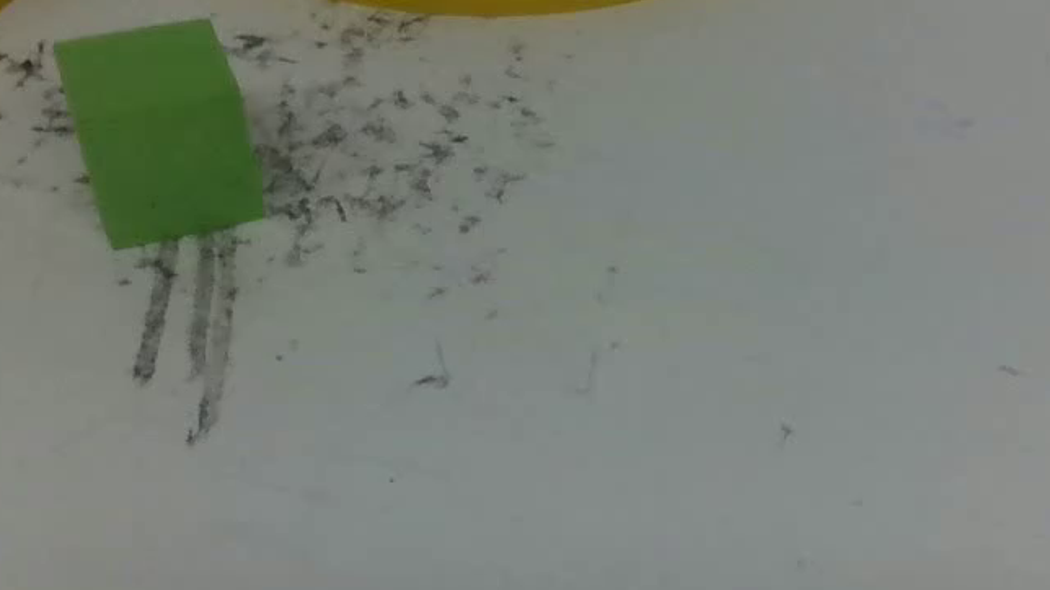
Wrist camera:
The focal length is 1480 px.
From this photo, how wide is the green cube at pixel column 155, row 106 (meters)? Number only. 0.034
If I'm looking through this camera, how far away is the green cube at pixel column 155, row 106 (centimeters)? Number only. 31.0
